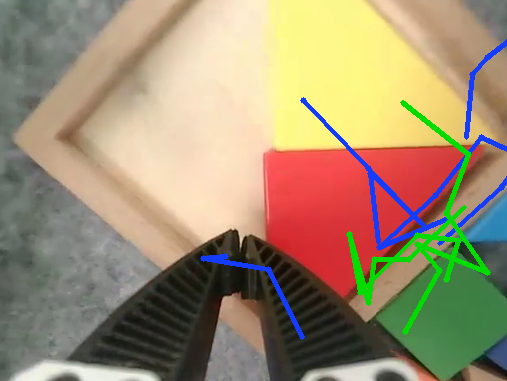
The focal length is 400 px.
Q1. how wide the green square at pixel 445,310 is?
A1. 3.6 cm

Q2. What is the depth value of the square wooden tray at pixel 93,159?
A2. 13.5 cm

